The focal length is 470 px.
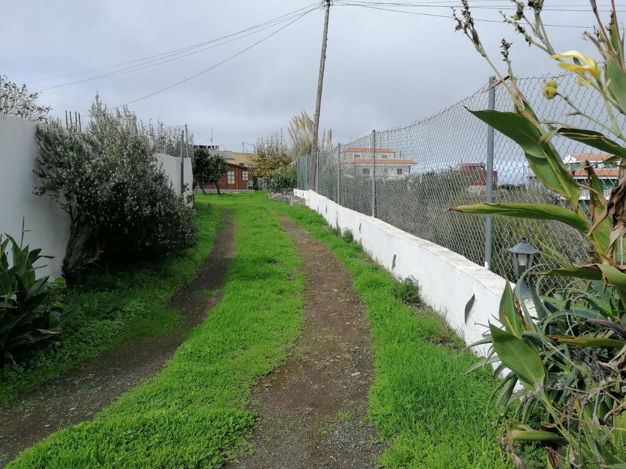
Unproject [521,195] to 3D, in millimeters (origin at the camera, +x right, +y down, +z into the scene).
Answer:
(1511, -281, 3389)

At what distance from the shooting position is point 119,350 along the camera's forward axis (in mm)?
4332

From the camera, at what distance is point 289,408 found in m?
3.21

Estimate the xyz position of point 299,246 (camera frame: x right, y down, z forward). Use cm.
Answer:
(-25, 22, 898)

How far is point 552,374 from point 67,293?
16.3 ft

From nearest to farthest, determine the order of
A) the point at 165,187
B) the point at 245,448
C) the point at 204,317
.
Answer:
the point at 245,448 < the point at 204,317 < the point at 165,187

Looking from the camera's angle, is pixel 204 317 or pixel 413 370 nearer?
pixel 413 370

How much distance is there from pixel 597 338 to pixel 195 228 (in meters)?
6.27

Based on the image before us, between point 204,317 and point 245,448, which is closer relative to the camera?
point 245,448

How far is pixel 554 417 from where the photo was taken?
176 centimetres

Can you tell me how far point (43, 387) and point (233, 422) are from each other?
172 centimetres

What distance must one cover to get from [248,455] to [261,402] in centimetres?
61

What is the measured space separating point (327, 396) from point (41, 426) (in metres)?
1.90

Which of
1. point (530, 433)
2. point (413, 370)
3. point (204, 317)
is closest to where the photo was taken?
point (530, 433)

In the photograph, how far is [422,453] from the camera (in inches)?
98.6

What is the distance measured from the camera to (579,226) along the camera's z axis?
5.47 ft

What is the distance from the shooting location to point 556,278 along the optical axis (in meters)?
3.06

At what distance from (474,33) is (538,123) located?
40 centimetres

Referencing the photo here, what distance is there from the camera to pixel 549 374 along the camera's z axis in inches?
86.0

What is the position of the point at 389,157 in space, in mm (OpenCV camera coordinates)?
(1119, -1127, 6816)

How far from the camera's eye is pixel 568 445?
6.05 ft

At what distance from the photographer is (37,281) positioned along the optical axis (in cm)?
426

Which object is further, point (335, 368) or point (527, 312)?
point (335, 368)
